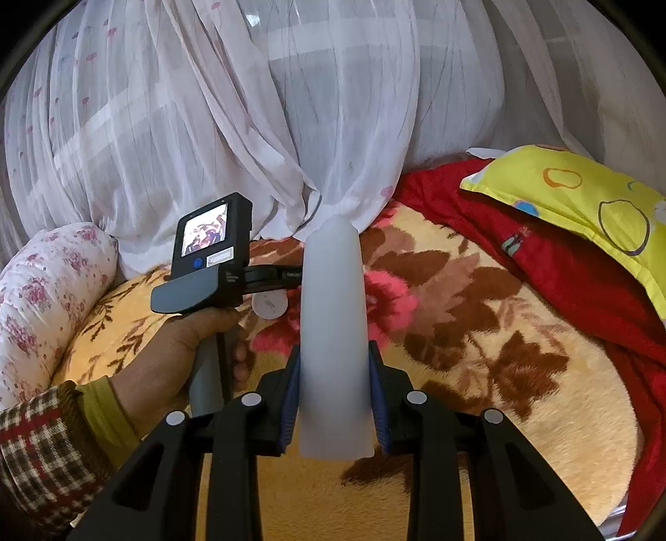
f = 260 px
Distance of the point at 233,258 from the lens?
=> The camera is 18.8 cm from the point at 233,258.
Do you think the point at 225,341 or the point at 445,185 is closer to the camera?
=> It's the point at 225,341.
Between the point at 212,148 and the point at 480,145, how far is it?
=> roughly 57.6 cm
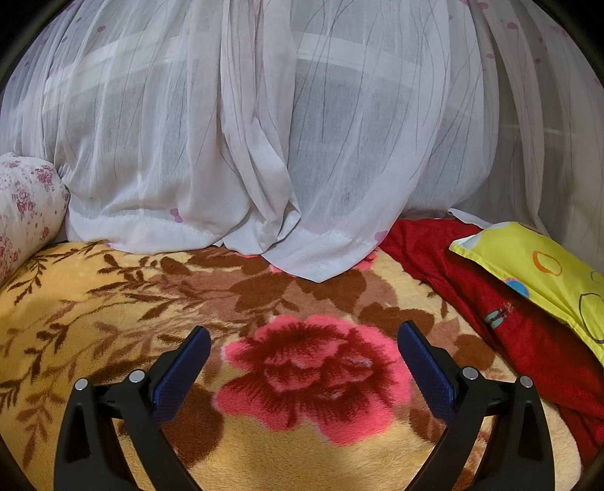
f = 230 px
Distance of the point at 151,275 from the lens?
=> The camera is 33.1 cm from the point at 151,275.
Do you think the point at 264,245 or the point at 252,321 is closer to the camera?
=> It's the point at 252,321.
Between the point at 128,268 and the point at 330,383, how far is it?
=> roughly 38.0 cm
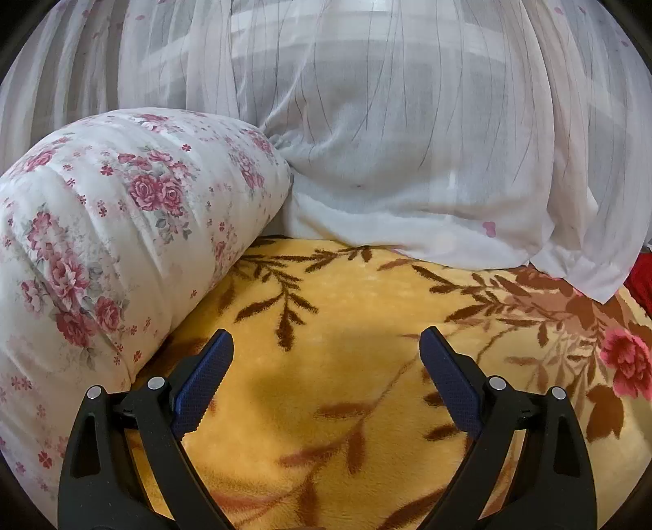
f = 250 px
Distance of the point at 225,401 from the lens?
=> The camera is 18.3 cm from the point at 225,401.
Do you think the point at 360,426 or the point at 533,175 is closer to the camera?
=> It's the point at 360,426.
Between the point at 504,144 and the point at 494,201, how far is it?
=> roughly 10.6 cm
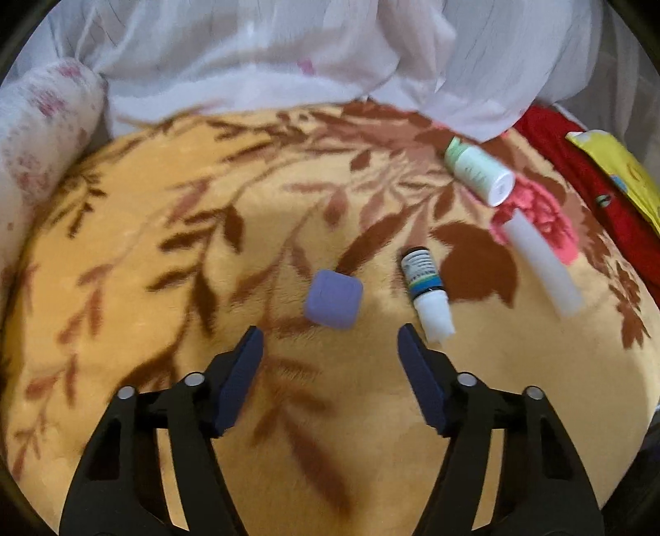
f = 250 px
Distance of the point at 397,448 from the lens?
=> The camera is 10.2 cm from the point at 397,448.
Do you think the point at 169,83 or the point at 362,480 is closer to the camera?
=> It's the point at 362,480.
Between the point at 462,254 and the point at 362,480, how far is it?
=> roughly 18.2 cm
